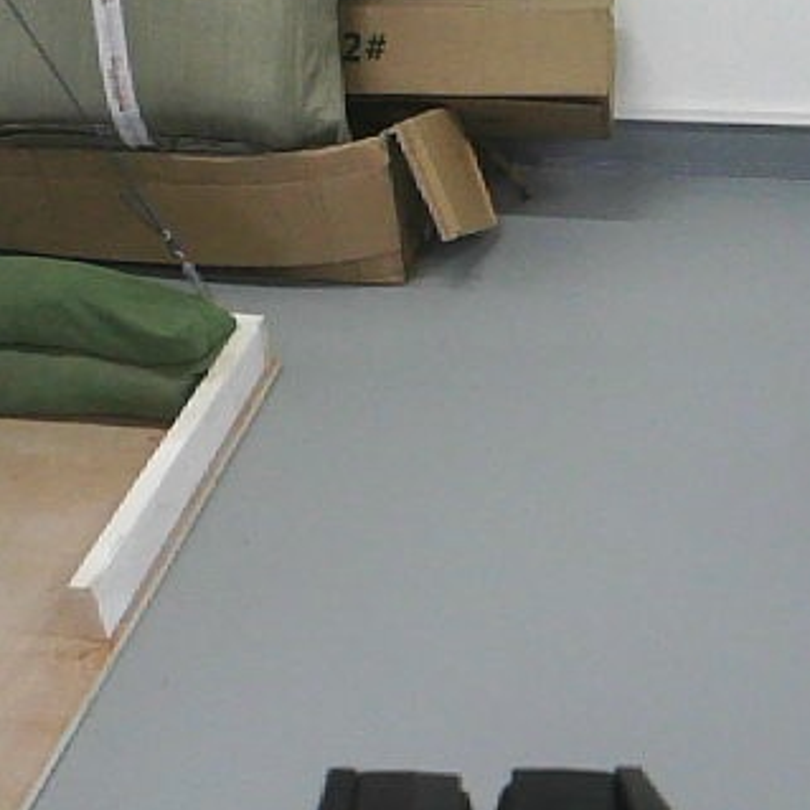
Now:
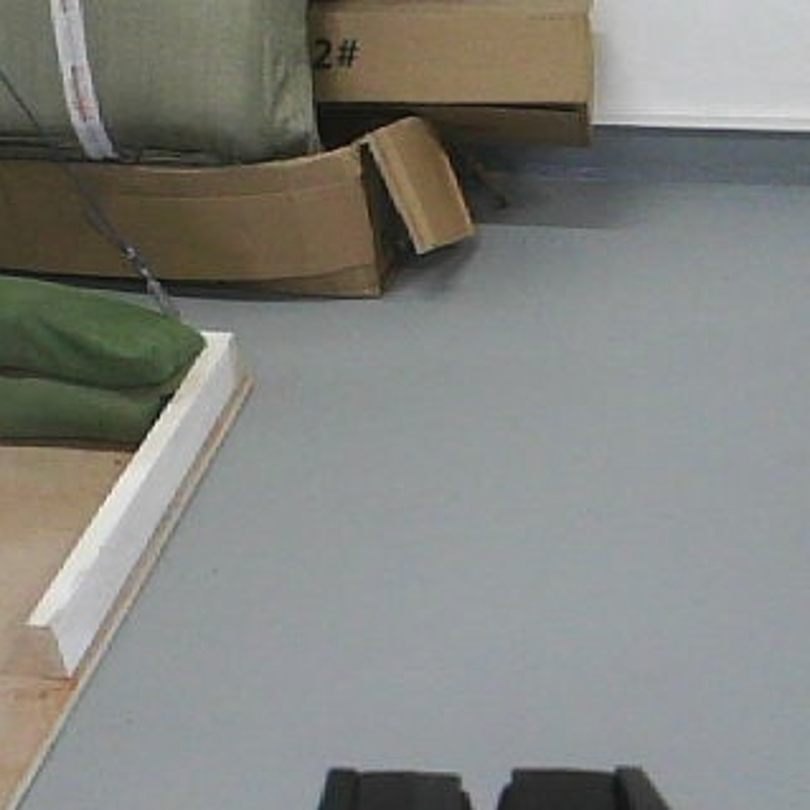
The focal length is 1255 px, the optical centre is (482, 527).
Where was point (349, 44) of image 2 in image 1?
[377, 38]
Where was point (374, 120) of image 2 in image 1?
[401, 111]
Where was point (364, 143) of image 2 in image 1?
[391, 133]
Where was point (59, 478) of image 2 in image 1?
[96, 453]
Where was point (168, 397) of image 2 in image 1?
[202, 375]
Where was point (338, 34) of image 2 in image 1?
[367, 28]
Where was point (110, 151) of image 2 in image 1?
[146, 139]
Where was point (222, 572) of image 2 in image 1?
[252, 543]
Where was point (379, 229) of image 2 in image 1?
[405, 218]
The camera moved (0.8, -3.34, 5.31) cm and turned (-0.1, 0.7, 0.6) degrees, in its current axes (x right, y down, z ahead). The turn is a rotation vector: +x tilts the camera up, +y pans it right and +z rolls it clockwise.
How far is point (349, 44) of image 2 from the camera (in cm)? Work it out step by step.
In image 1: (377, 38)
Lens distortion: small
Without the rotation = (377, 38) rotated by (0.1, -0.7, -0.6) degrees = (356, 36)
Parallax in y = 36 - 44 = -8 px, too small to triangulate
Depth ~ 220.0 cm
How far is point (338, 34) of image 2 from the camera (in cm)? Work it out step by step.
In image 1: (367, 28)
Lens distortion: small
Without the rotation = (367, 28) rotated by (0.1, -0.7, -0.6) degrees = (346, 26)
Parallax in x = 346 - 338 = 8 px, too small to triangulate
Depth ~ 220.2 cm
